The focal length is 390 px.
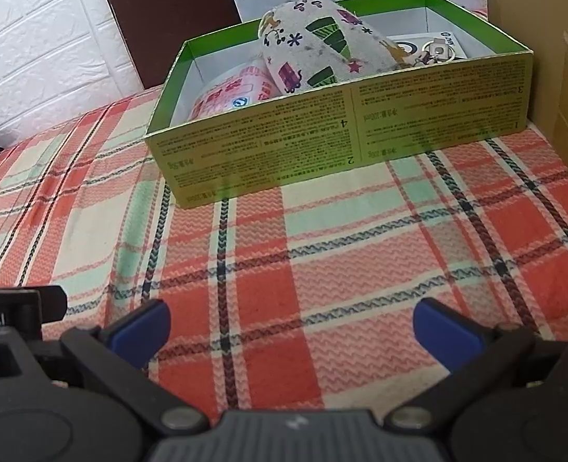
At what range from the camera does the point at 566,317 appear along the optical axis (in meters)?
0.148

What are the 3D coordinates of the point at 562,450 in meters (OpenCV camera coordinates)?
(0.042, 0.034, 0.040)

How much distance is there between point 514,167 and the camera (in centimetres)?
22.6

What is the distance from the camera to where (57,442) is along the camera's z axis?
4.6 cm

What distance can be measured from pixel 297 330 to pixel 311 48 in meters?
0.186

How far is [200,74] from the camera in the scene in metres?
0.399

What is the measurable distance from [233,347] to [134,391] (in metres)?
0.130

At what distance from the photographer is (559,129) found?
211 mm

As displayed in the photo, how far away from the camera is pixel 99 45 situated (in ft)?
1.583

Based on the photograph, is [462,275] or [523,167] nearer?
[462,275]

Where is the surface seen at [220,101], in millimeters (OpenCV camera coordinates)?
(-45, -91, 261)

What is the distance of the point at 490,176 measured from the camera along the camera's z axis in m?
0.229

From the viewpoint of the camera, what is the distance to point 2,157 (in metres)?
0.509

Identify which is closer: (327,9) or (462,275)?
(462,275)

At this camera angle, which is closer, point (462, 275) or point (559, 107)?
point (462, 275)

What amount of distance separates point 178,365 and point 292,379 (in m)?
0.061

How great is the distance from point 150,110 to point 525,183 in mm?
407
